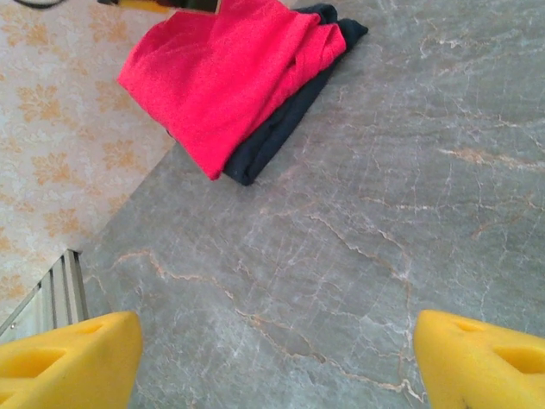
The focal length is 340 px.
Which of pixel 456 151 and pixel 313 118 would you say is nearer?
pixel 456 151

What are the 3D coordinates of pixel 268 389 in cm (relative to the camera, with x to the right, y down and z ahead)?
(-0.3, 13.6, 24.7)

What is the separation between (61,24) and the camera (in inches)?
16.56

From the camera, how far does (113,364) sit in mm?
80

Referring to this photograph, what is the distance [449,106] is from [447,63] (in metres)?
0.050

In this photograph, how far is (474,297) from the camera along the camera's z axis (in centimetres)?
19.9

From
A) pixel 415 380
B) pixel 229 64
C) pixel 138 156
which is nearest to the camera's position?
pixel 415 380

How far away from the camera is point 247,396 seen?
0.834 ft

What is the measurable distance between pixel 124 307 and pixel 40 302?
22.5 cm

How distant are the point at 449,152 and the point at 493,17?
0.139 meters

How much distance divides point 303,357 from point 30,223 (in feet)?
1.575

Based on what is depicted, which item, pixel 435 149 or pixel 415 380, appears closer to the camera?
pixel 415 380

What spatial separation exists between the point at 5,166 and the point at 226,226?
1.117 ft

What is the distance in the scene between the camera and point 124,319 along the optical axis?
86mm

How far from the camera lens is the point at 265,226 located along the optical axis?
0.325 metres

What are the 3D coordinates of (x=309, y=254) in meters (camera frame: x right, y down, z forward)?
(0.031, 0.042, 0.282)

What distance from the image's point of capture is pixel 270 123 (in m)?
0.358

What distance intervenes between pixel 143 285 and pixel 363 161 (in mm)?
283

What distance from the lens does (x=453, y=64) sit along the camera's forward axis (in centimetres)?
28.6

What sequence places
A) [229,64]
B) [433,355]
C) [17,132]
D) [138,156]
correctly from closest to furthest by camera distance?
[433,355] < [229,64] < [17,132] < [138,156]

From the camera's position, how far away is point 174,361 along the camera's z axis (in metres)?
0.312

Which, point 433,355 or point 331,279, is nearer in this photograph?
point 433,355

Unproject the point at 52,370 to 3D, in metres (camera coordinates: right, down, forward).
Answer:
(-0.041, 0.031, 0.063)
